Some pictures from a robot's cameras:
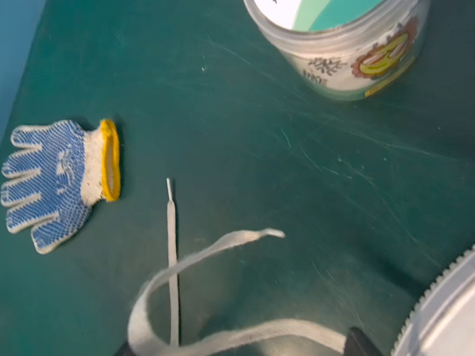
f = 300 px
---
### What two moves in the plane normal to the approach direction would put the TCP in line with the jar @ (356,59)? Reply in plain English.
To point right at the jar @ (356,59), I need to shift 6 centimeters to the right and 7 centimeters up.

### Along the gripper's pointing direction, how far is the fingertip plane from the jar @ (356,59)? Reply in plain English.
In the gripper's forward direction, the gap from the tips to the jar @ (356,59) measures 9 centimeters.

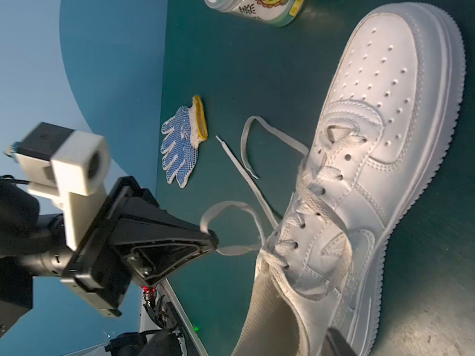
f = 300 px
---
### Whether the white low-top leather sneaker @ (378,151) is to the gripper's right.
yep

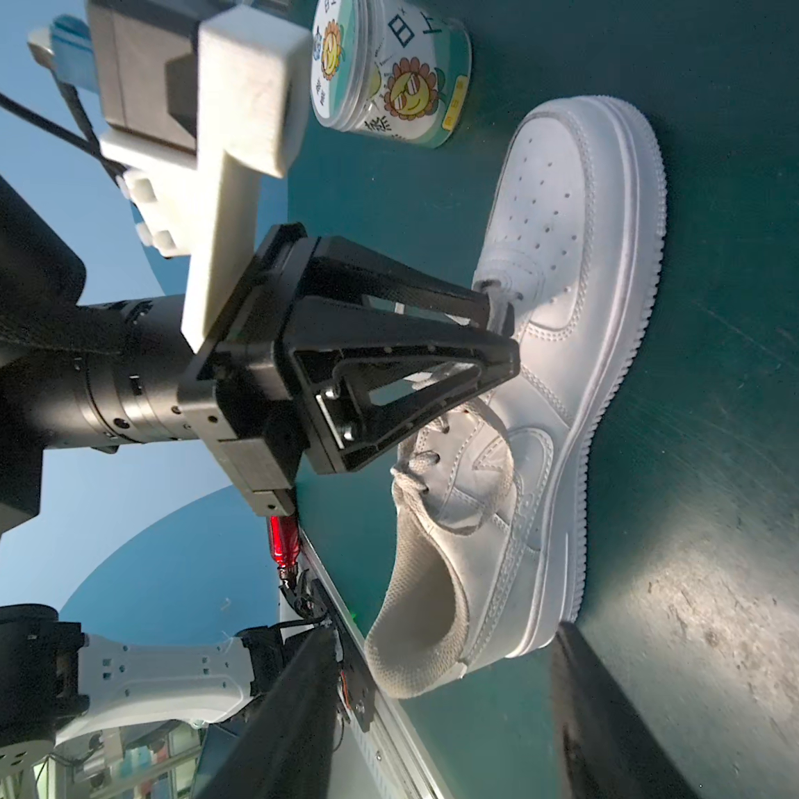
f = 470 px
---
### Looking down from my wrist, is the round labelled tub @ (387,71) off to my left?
yep

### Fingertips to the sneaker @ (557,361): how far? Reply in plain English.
The distance from the fingertips to the sneaker @ (557,361) is 13 centimeters.

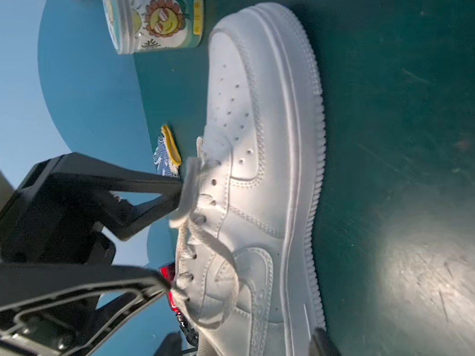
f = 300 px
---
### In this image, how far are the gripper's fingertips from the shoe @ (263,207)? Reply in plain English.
Measured from the fingertips, the shoe @ (263,207) is 10 centimeters away.

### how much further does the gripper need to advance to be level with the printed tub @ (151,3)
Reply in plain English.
The approach depth from the fingertips to the printed tub @ (151,3) is about 25 centimeters.

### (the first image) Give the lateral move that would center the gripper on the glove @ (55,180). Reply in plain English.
To be in line with the glove @ (55,180), the fingertips should slide 21 centimeters to the left.

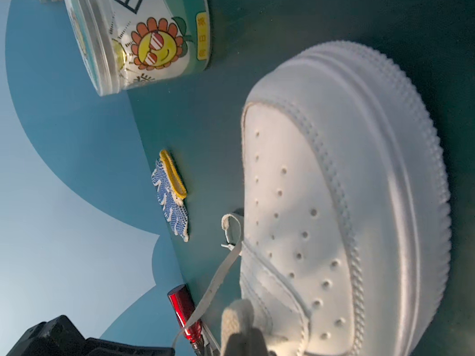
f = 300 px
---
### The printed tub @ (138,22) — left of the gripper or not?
yep

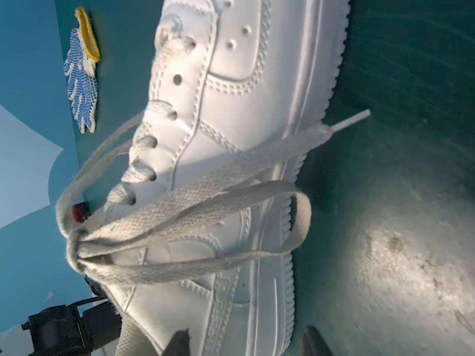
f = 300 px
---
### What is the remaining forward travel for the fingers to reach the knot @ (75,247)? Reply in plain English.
The along-axis distance from the fingertips to the knot @ (75,247) works out to 3 centimeters.

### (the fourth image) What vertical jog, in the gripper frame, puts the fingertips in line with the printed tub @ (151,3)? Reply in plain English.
The gripper's vertical error to the printed tub @ (151,3), expressed in its own frame, is 9 centimeters up.

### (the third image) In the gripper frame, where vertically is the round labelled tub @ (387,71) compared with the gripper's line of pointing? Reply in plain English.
According to the wrist camera, the round labelled tub @ (387,71) sits relative to the claw's center line at 12 centimeters up.

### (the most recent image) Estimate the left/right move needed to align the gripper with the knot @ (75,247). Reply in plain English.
The lateral shift required before the jaws line up with the knot @ (75,247) is 6 centimeters to the left.

